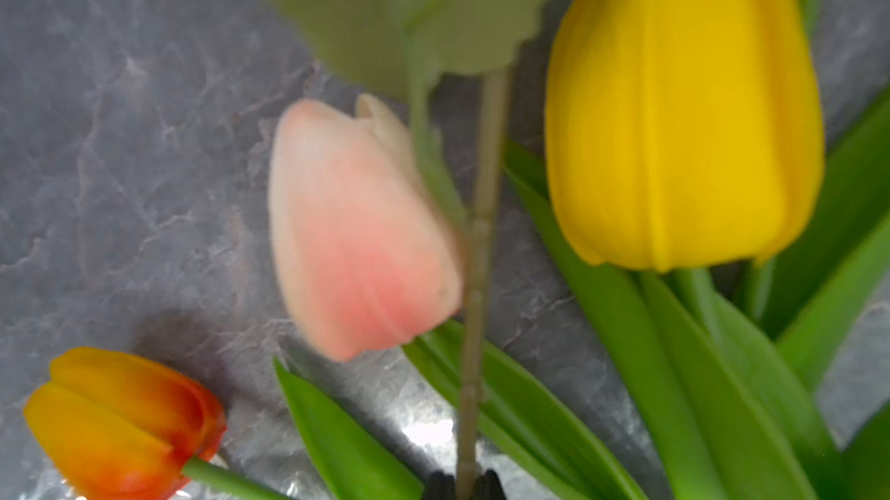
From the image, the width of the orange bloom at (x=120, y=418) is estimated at 4 centimeters.
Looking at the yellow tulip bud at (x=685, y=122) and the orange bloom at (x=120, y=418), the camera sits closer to the yellow tulip bud.
